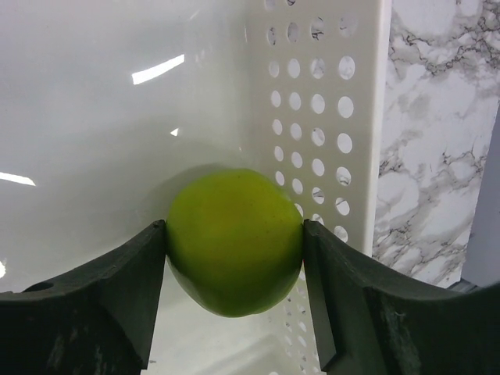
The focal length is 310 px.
The food seen at (x=235, y=226) lies at roughly 13cm from the camera.
The span of the food seen at (x=235, y=226) from edge to edge is 6cm.
